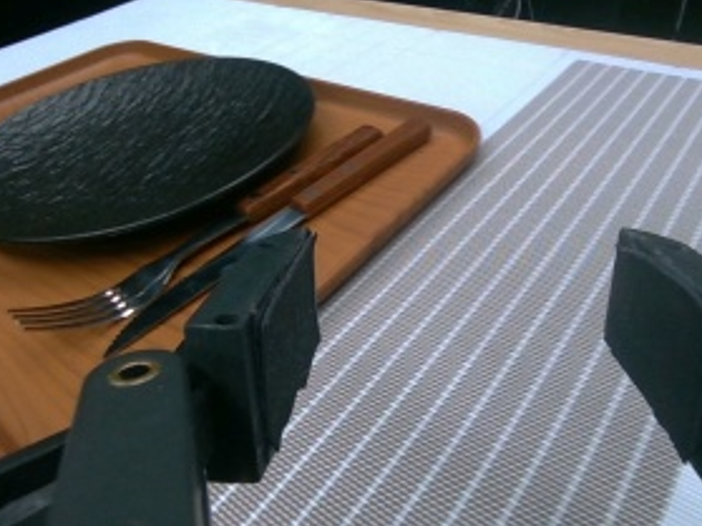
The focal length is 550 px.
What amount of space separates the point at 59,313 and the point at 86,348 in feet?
0.102

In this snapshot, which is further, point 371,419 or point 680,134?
point 680,134

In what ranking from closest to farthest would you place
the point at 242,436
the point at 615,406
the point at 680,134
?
the point at 242,436, the point at 615,406, the point at 680,134

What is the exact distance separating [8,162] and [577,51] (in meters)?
0.411

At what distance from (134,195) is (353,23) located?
0.971 feet

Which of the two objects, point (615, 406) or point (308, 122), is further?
point (308, 122)

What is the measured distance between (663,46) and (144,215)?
0.404m

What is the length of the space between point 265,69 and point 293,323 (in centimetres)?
32.6

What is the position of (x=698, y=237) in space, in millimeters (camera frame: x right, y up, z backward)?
(154, 11, -224)

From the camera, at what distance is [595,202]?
0.838 ft

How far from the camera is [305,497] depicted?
0.570 ft

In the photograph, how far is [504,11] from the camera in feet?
5.984

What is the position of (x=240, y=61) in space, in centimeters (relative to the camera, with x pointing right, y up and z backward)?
(-7.6, 14.2, -39.5)

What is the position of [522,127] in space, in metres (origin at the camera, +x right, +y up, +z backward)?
(0.104, 0.082, -0.320)

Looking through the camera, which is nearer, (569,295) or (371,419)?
(371,419)

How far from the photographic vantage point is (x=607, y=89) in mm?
339

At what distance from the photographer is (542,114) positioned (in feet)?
1.071

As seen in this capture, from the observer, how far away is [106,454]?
60mm

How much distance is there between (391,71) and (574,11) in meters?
1.551

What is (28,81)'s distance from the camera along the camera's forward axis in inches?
18.34

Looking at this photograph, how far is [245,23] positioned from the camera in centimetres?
54.2

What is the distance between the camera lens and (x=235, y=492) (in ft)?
0.589

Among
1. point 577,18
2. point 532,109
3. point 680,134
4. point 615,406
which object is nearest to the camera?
point 615,406
